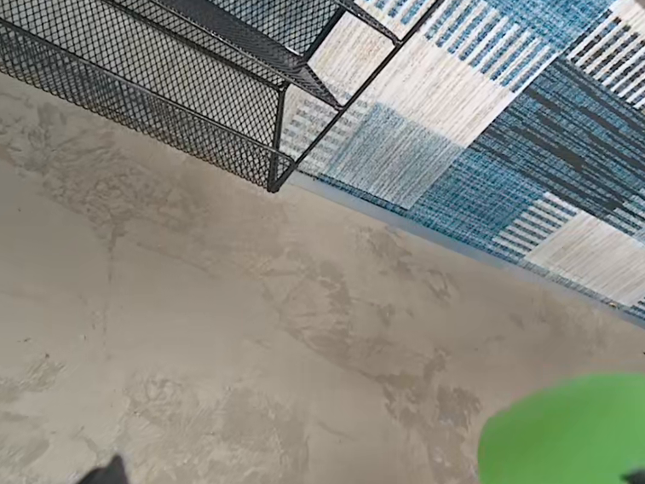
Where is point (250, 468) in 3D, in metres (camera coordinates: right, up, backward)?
(-0.048, -0.148, -0.434)

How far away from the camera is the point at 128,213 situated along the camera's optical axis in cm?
48.6

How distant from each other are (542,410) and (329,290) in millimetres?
289

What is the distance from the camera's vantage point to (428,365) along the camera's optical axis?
58.0cm

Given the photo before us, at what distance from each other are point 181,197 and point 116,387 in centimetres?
17.0

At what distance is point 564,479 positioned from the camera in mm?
268

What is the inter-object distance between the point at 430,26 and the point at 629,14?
19.6 centimetres

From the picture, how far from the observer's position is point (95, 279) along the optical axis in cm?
44.2

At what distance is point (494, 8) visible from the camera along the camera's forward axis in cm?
50.8

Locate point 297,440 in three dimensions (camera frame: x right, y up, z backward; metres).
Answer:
(-0.016, -0.140, -0.463)

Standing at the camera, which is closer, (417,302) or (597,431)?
(597,431)

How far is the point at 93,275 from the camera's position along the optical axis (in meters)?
0.443

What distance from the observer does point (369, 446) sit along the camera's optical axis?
49.5cm

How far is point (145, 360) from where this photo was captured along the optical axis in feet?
1.415

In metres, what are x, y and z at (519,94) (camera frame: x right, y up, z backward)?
(0.213, 0.150, -0.587)

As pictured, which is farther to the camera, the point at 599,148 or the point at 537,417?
the point at 599,148

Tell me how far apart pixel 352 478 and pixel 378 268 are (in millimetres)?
208

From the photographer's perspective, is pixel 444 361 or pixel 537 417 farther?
pixel 444 361

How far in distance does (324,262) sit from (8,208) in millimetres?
269

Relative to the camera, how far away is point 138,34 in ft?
1.515

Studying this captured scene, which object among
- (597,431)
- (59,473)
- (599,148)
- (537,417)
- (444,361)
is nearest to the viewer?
(597,431)

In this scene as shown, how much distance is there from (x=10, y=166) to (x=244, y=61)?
0.635 ft

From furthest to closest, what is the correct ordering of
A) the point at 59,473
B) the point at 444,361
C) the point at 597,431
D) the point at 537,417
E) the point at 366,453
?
the point at 444,361
the point at 366,453
the point at 59,473
the point at 537,417
the point at 597,431
